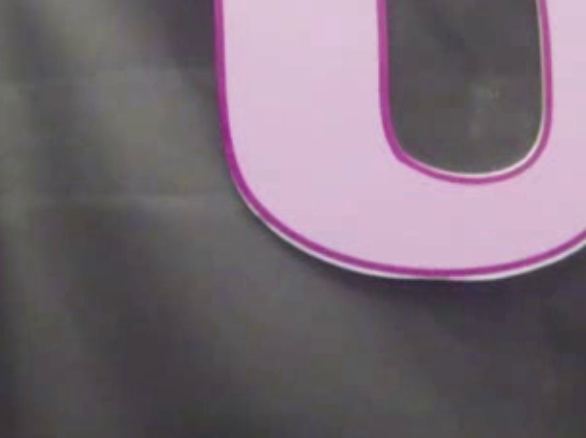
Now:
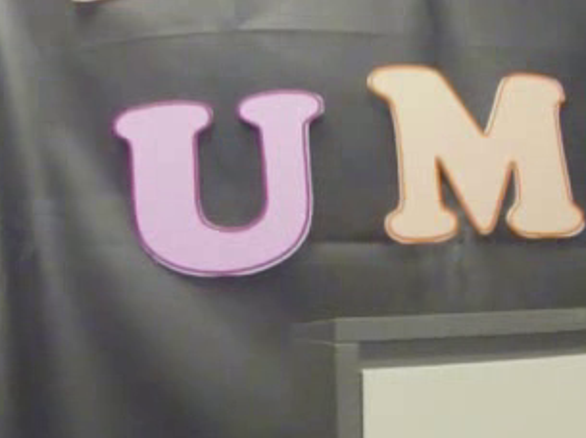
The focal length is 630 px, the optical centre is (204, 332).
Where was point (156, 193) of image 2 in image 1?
[280, 73]
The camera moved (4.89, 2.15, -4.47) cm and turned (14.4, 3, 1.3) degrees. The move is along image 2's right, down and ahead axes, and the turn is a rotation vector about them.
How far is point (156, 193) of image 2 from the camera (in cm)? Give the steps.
Same point in image 1: (280, 73)
Lens distortion: too large to triangulate
Estimated depth ~ 42.3 cm
